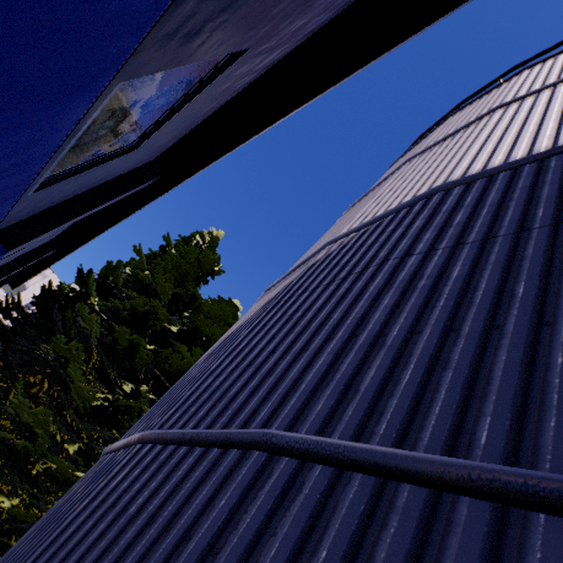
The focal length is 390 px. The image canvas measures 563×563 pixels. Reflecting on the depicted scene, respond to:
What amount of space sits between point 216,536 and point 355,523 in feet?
1.86

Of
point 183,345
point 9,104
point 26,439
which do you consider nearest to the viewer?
point 9,104

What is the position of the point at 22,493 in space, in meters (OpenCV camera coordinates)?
(-7.12, 5.86, 10.32)

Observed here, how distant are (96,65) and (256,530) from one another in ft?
13.5

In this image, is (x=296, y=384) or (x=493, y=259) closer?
(x=296, y=384)

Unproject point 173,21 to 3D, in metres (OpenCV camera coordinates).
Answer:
(-1.02, -2.43, 3.80)

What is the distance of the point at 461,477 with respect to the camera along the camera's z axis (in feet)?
3.88

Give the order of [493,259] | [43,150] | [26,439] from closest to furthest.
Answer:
1. [493,259]
2. [43,150]
3. [26,439]

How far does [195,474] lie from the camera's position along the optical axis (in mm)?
1940

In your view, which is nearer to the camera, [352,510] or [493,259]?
[352,510]

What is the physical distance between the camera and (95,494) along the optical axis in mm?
2505

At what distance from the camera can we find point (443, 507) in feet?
3.80

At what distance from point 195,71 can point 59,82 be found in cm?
310

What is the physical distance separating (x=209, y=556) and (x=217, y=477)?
1.33ft

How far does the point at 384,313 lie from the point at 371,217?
8.82 ft

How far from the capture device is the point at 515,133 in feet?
14.4

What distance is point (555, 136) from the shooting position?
3655 millimetres

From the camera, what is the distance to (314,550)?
4.02 ft

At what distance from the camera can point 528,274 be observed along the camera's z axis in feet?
6.58

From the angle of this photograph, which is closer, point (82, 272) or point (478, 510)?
point (478, 510)

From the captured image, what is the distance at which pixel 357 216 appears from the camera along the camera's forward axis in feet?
17.9

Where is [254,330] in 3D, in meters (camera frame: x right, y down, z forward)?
(-0.25, 0.47, 3.62)

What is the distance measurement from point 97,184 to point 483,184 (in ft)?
32.7
